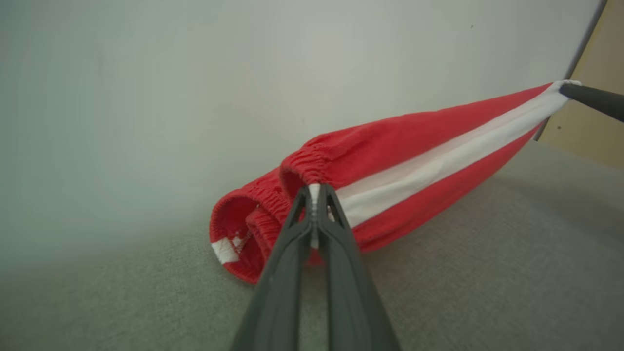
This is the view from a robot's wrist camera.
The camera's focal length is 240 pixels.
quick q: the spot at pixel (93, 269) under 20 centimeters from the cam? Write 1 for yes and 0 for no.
1
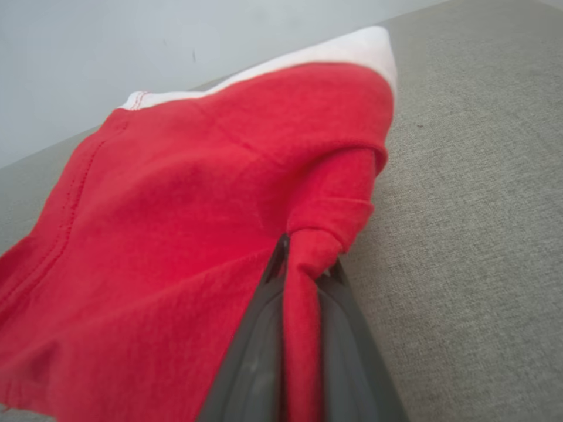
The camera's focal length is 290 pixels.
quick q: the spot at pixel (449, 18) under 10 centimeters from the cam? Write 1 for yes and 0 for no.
0
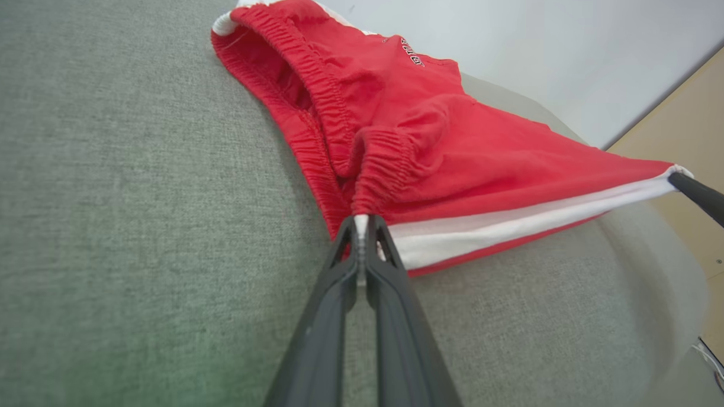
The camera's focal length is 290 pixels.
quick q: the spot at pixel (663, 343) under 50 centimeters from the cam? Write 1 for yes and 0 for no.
1
